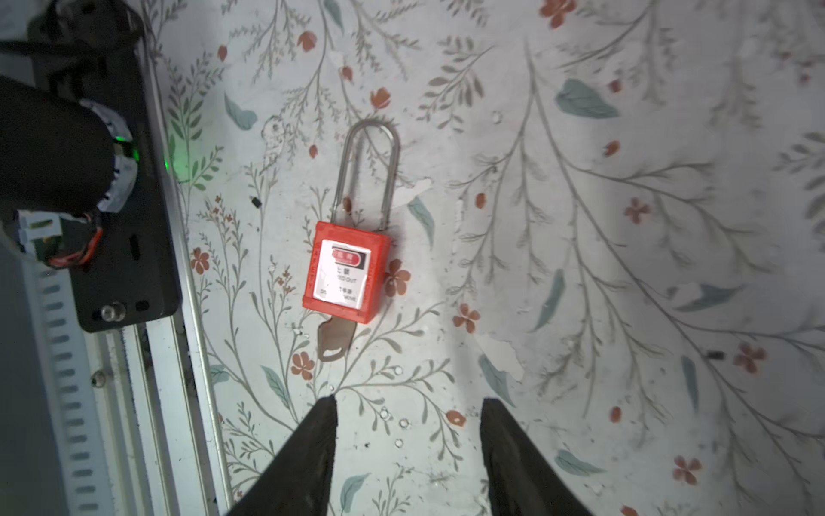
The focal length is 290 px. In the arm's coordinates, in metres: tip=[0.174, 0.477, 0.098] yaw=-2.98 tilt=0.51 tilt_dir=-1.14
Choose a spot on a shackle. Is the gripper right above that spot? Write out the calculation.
Shackle: pixel (368, 169)
Where the gripper would land: (425, 344)
Offset right in the picture ≈ -0.033 m
Offset up in the picture ≈ 0.097 m
Picture right, in the arm's axes = (cos(yaw), sin(yaw)) = (cos(-2.98), sin(-2.98)) = (-0.987, -0.161)
Picture up, in the arm's axes = (-sin(yaw), cos(yaw)) = (0.161, -0.987)
Move = offset right × picture right + offset up × picture up = -0.033 × (-0.987, -0.161) + 0.097 × (0.161, -0.987) = (0.048, -0.090) m
New position = tip + move = (0.174, 0.477) + (0.048, -0.090) = (0.222, 0.387) m
Length of the move = √(0.048² + (-0.090)²) = 0.102 m
Lined up (within 0.02 m)? 0.102 ≥ 0.02, so no
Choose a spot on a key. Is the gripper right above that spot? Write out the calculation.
Key: pixel (334, 341)
Where the gripper would land: (425, 344)
Offset right in the picture ≈ -0.056 m
Offset up in the picture ≈ 0.001 m
Picture right, in the arm's axes = (cos(yaw), sin(yaw)) = (cos(-2.98), sin(-2.98)) = (-0.987, -0.161)
Picture up, in the arm's axes = (-sin(yaw), cos(yaw)) = (0.161, -0.987)
Move = offset right × picture right + offset up × picture up = -0.056 × (-0.987, -0.161) + 0.001 × (0.161, -0.987) = (0.055, 0.008) m
New position = tip + move = (0.174, 0.477) + (0.055, 0.008) = (0.229, 0.485) m
Length of the move = √(0.055² + 0.008²) = 0.056 m
Lined up (within 0.02 m)? 0.056 ≥ 0.02, so no
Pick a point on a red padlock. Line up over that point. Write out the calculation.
Red padlock: pixel (344, 273)
Where the gripper would land: (425, 344)
Offset right in the picture ≈ -0.041 m
Offset up in the picture ≈ 0.040 m
Picture right, in the arm's axes = (cos(yaw), sin(yaw)) = (cos(-2.98), sin(-2.98)) = (-0.987, -0.161)
Picture up, in the arm's axes = (-sin(yaw), cos(yaw)) = (0.161, -0.987)
Move = offset right × picture right + offset up × picture up = -0.041 × (-0.987, -0.161) + 0.040 × (0.161, -0.987) = (0.047, -0.033) m
New position = tip + move = (0.174, 0.477) + (0.047, -0.033) = (0.221, 0.444) m
Length of the move = √(0.047² + (-0.033)²) = 0.057 m
Lined up before moving (within 0.02 m)? 0.057 ≥ 0.02, so no
